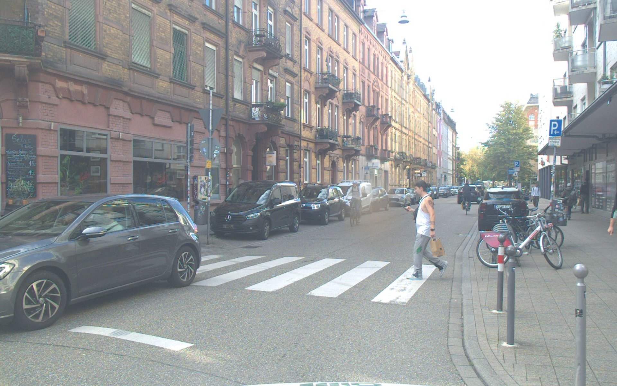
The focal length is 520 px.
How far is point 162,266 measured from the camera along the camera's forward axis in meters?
7.50

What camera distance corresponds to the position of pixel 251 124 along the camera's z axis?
84.3ft

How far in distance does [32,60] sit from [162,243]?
8.39 meters

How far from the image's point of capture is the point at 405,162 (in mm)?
67030

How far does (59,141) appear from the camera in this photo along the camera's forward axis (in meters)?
14.6

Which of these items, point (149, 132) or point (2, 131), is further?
point (149, 132)

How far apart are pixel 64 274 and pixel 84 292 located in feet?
1.08

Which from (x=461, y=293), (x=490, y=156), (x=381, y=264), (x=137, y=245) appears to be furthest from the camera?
(x=490, y=156)

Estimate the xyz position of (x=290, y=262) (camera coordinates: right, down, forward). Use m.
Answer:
(-0.49, 1.44, 10.79)

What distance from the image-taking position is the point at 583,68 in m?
23.7

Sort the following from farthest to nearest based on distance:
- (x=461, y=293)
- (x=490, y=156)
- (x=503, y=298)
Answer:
(x=490, y=156)
(x=461, y=293)
(x=503, y=298)

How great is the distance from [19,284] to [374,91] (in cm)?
4906

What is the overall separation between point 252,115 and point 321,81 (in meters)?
12.2

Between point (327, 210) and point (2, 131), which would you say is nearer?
point (2, 131)

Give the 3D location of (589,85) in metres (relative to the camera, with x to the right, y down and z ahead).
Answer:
(13.54, -4.87, 25.42)

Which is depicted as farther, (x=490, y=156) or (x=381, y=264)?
(x=490, y=156)

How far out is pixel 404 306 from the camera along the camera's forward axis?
274 inches

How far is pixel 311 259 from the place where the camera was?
11464 mm

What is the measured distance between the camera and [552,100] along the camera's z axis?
103 ft

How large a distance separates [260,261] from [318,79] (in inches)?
1039

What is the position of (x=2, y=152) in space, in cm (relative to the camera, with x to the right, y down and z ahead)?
(-829, -95, 1381)

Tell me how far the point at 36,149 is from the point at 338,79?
2556 cm

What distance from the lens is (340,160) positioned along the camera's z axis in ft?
134
